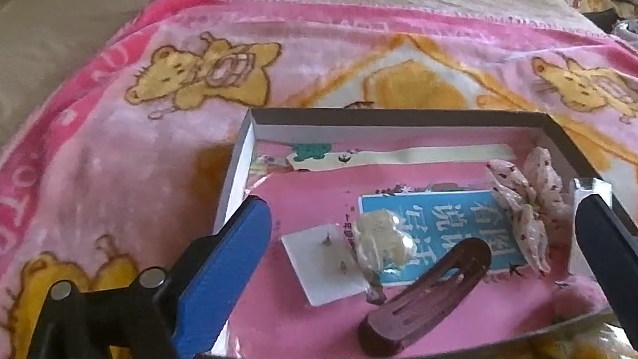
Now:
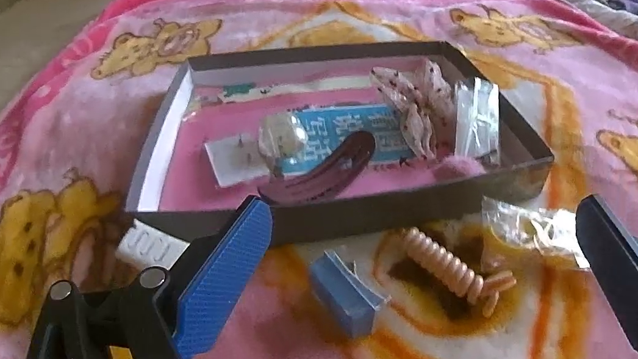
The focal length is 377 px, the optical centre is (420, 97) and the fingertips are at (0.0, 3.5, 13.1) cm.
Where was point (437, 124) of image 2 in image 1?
[549, 227]
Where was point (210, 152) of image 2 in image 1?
[290, 250]
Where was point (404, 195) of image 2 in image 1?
[538, 335]
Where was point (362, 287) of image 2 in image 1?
out of view
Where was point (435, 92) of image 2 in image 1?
[549, 189]
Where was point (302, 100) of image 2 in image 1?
[391, 177]
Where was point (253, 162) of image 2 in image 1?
[348, 272]
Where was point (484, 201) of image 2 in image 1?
[603, 328]
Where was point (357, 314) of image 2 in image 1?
out of view
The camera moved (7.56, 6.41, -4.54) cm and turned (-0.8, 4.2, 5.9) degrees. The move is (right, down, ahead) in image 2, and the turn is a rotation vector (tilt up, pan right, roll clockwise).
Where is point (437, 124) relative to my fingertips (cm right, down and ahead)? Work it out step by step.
In image 1: (549, 227)
Lens distortion: too large to triangulate
Depth by eye ≈ 31.7 cm
Right of the camera = (x - centre x) × depth / focal length = (437 - 420) × 31.7 / 377 = 1.4 cm
Down from the camera = (y - centre y) × depth / focal length = (124 - 97) × 31.7 / 377 = 2.3 cm
From the fingertips = (right, down, depth) - fingertips = (1.4, 2.3, 31.7) - (0.0, 3.5, 13.1) = (1.4, -1.2, 18.6) cm
Between the fingers? no
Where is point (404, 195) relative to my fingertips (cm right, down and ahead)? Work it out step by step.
In image 1: (538, 335)
Lens distortion: too large to triangulate
Depth by eye ≈ 22.3 cm
Right of the camera ≈ -0.9 cm
Down from the camera ≈ 6.0 cm
From the fingertips = (right, down, depth) - fingertips = (-0.9, 6.0, 22.3) - (0.0, 3.5, 13.1) = (-0.9, 2.5, 9.2) cm
Between the fingers? no
